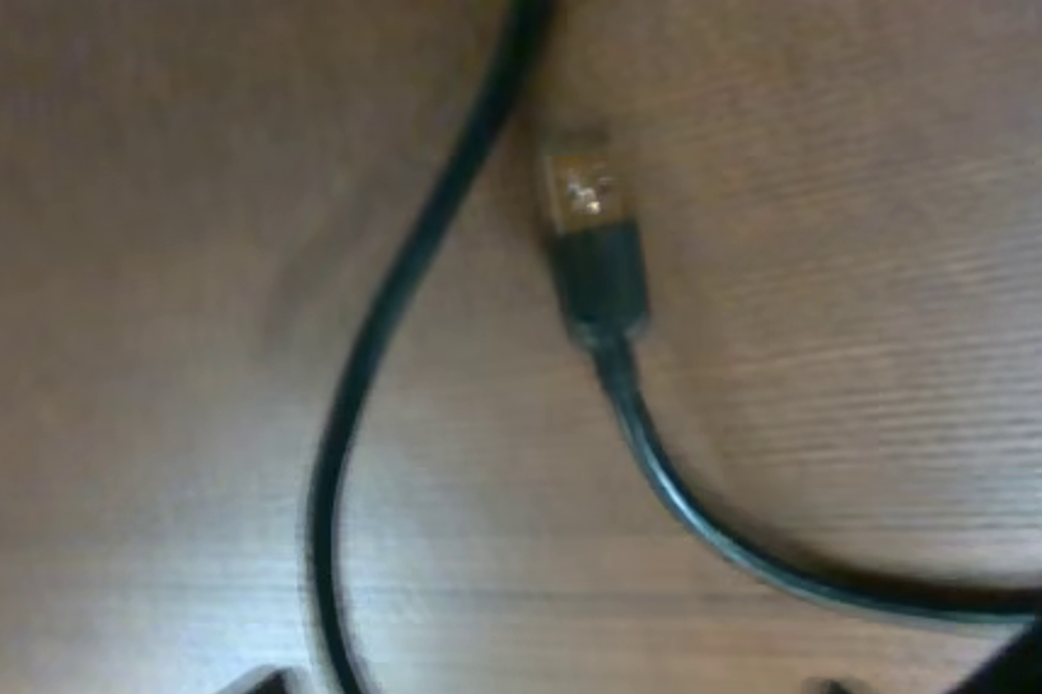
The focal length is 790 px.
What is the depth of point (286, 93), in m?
0.15
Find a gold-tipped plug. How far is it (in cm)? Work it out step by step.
Location: (585, 196)
Endpoints: (573, 133), (591, 226)
Apparent size = √((591 - 573)² + (226 - 133)²) = 95 px
Physical size ≈ 1.6 cm
Depth = focal length × physical size / apparent size = 790 × 1.6 / 95 = 13.3 cm
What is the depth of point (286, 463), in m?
0.19
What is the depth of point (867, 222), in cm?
12.6
